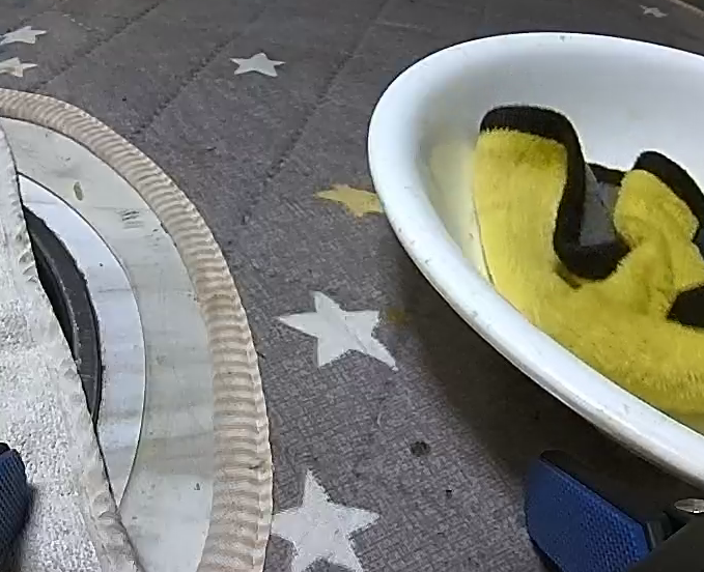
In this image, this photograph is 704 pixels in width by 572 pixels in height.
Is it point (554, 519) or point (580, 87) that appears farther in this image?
point (580, 87)

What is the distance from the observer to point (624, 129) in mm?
271

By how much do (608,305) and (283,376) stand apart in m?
0.077

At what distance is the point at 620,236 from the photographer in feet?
0.634

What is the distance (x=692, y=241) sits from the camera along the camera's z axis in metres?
0.210

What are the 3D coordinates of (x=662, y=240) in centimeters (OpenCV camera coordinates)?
(8.2, -1.2, 19.5)

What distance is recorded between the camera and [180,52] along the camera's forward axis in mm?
321

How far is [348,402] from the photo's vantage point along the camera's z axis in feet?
0.571

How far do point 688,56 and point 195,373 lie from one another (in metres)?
0.225

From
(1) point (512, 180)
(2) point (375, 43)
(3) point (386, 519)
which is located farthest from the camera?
(2) point (375, 43)

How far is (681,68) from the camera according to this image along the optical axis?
27.3cm

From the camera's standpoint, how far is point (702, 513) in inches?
3.70

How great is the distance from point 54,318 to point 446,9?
30.1 centimetres

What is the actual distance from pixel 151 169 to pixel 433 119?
92mm

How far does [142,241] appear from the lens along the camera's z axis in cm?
21.6

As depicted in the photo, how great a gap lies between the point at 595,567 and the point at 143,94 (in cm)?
23.9

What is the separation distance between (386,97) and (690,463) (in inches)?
5.17

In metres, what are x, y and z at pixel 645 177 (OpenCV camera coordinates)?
(0.088, -0.032, 0.219)

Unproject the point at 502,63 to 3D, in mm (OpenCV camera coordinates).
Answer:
(51, -73, 248)

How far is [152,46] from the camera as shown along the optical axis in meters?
0.324

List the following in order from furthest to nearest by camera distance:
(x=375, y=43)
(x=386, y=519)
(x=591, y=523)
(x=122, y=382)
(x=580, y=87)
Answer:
(x=375, y=43) > (x=580, y=87) > (x=122, y=382) > (x=386, y=519) > (x=591, y=523)

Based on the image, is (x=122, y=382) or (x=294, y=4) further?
(x=294, y=4)

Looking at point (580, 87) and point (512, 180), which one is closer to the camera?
point (512, 180)
